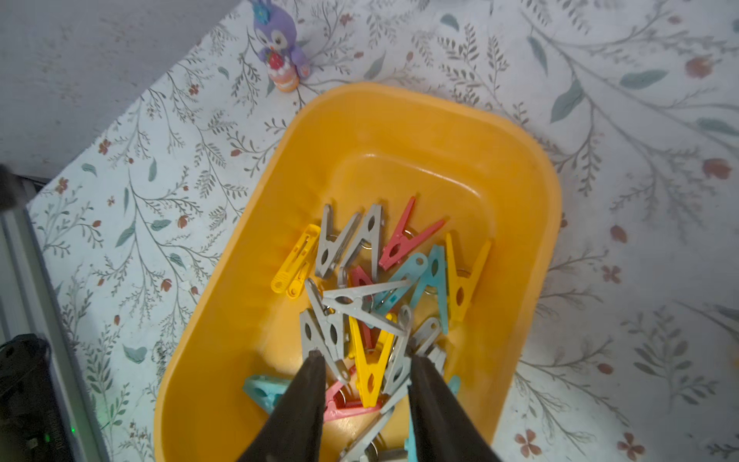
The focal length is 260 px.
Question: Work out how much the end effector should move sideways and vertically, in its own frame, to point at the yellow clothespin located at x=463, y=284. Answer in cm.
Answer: 6.5 cm right / 2.4 cm down

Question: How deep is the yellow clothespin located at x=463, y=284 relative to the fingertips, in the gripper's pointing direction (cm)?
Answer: 8.0 cm

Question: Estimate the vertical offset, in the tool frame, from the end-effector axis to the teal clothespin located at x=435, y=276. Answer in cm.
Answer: 2.2 cm down

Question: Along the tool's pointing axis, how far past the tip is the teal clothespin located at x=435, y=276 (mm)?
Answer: 85 mm

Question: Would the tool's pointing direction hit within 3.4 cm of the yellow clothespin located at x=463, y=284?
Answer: No

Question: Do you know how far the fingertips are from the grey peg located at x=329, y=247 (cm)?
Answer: 11.3 cm

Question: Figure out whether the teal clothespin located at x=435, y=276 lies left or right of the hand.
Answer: Right

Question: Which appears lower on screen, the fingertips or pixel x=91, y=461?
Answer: Pixel x=91, y=461

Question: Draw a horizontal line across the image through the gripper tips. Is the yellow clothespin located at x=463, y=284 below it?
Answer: No

